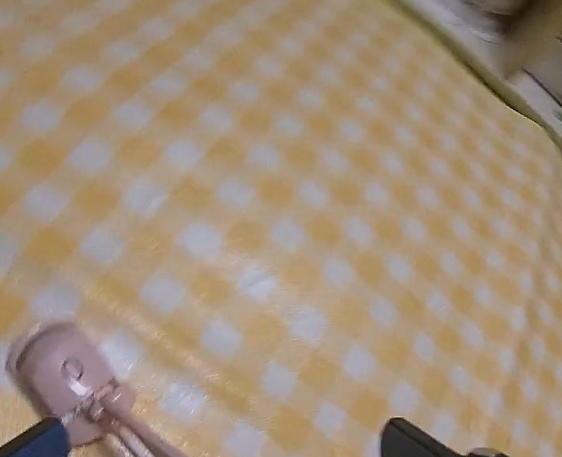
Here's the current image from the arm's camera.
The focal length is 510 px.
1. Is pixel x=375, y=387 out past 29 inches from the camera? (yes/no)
No.
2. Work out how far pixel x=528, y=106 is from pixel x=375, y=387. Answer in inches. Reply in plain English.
The estimated distance from pixel x=375, y=387 to pixel x=528, y=106 is 16.6 inches.
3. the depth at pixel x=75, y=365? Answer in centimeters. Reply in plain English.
From where the picture was taken, pixel x=75, y=365 is about 22.4 centimeters away.
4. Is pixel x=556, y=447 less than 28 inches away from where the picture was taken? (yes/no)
Yes.
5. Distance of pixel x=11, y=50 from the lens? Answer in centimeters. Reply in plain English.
Looking through the camera, pixel x=11, y=50 is about 29.0 centimeters away.
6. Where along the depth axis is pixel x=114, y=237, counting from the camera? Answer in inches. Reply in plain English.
The z-distance from the camera to pixel x=114, y=237 is 10.7 inches.
